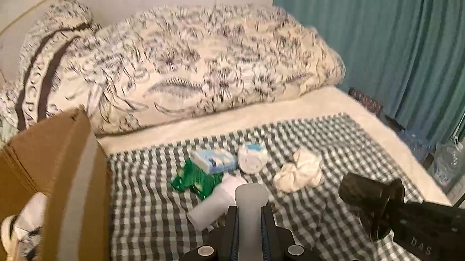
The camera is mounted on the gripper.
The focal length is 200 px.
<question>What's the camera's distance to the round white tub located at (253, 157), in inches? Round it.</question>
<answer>It's roughly 13 inches from the lens.</answer>
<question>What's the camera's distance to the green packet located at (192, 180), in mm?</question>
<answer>Roughly 305 millimeters.</answer>
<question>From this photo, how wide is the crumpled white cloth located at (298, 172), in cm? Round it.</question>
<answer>Approximately 7 centimeters.</answer>
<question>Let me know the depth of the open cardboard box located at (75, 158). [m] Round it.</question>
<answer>0.18 meters, roughly.</answer>
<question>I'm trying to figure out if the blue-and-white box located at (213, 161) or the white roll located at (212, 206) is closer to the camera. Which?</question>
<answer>The white roll is nearer the lens.</answer>
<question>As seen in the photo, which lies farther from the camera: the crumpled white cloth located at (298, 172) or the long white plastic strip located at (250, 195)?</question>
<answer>The more distant is the crumpled white cloth.</answer>
